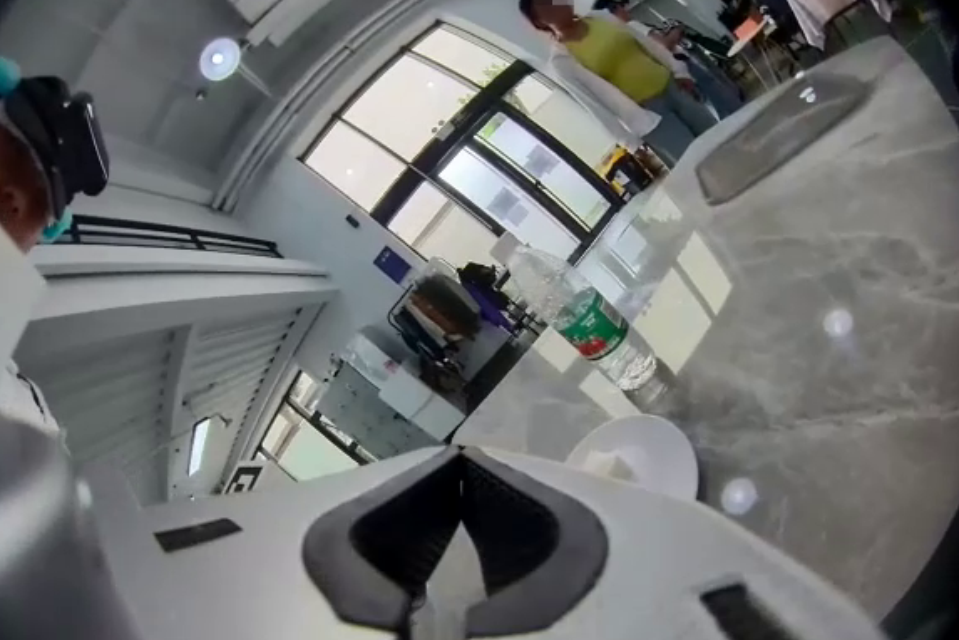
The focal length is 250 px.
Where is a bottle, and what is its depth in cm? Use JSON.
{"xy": [556, 292], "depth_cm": 24.6}
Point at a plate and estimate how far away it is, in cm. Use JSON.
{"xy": [646, 451], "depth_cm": 19.7}
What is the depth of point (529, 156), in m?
3.17
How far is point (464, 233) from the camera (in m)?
3.36
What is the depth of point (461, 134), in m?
3.11
